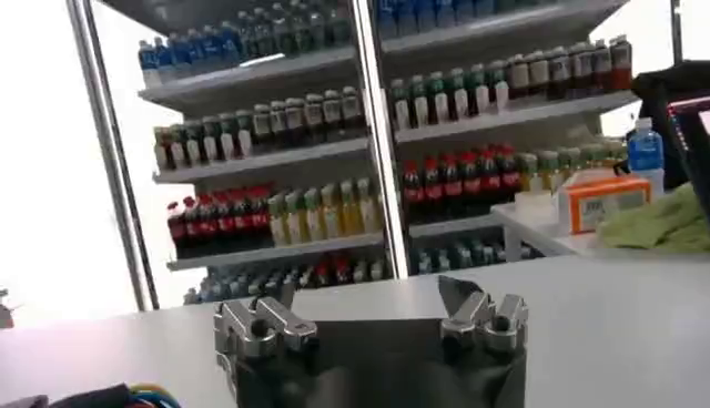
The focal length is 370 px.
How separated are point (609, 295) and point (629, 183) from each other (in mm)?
361

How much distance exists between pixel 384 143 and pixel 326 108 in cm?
31.8

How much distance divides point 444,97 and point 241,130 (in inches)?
30.90

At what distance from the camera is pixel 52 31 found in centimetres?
208.8

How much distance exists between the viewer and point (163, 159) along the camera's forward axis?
147.8 centimetres

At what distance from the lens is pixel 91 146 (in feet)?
7.066

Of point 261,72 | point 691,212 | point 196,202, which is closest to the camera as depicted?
point 691,212

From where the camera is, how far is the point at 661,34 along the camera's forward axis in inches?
62.46

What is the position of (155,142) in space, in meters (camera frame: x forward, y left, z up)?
(1.491, 0.831, 0.280)

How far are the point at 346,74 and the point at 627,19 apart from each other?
4.130 ft

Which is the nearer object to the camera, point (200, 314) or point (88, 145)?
point (200, 314)

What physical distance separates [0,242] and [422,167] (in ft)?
8.824

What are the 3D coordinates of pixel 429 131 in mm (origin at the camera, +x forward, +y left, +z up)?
(1349, -259, 293)

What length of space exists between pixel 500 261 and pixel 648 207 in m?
0.775

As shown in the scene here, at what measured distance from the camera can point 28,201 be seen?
7.358 ft

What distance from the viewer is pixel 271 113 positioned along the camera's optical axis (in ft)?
4.663

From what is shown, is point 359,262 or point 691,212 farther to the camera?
point 359,262

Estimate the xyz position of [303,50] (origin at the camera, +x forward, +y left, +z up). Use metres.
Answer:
(1.422, 0.217, 0.624)

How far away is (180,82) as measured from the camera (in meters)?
1.432

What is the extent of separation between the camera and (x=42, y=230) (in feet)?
7.411

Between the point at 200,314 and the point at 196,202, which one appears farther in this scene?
the point at 196,202

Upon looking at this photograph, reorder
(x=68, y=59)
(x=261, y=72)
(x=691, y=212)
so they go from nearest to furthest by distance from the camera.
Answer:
1. (x=691, y=212)
2. (x=261, y=72)
3. (x=68, y=59)

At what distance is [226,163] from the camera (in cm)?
143.4
